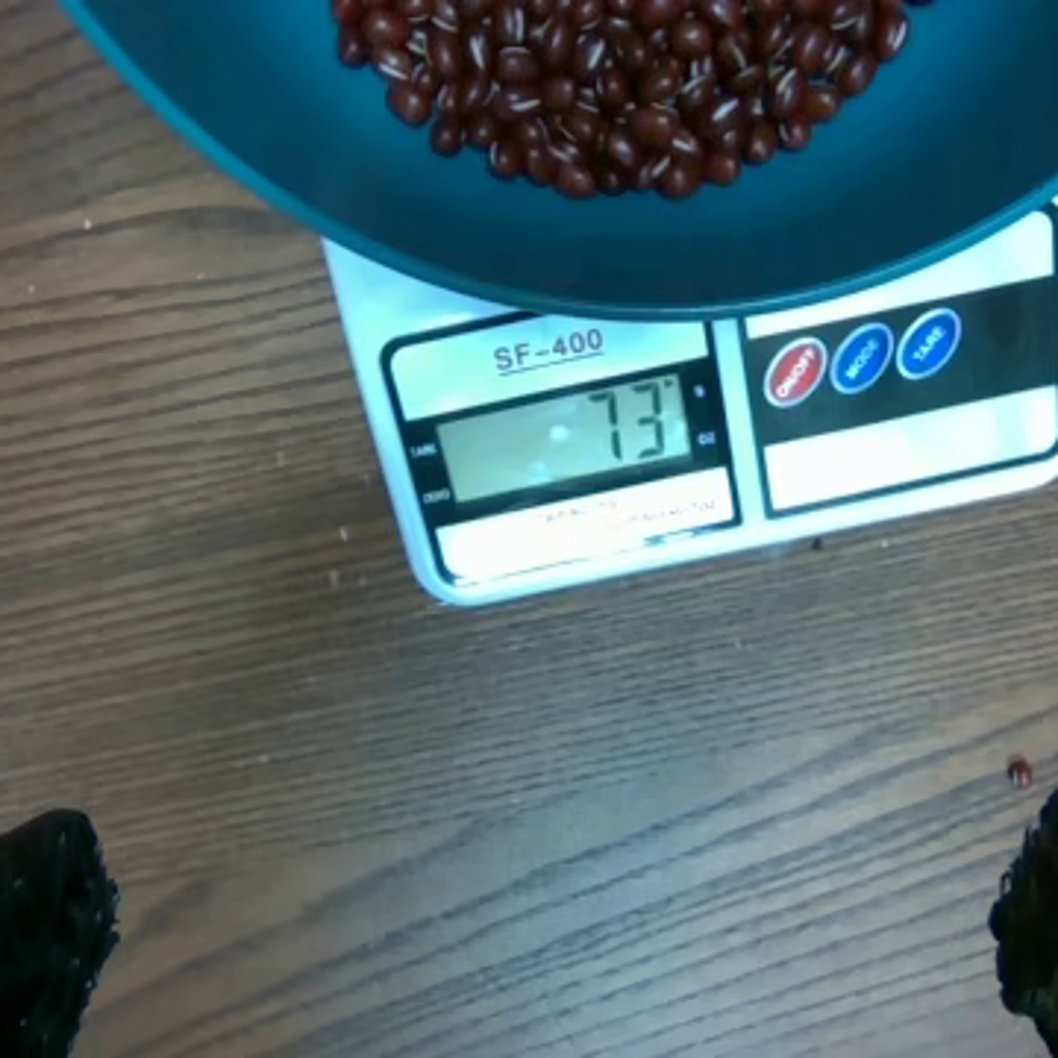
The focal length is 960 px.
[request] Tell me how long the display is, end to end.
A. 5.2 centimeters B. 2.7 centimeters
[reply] A
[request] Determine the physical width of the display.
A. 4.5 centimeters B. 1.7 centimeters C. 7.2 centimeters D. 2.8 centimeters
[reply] B
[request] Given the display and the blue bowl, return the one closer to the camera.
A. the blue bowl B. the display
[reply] A
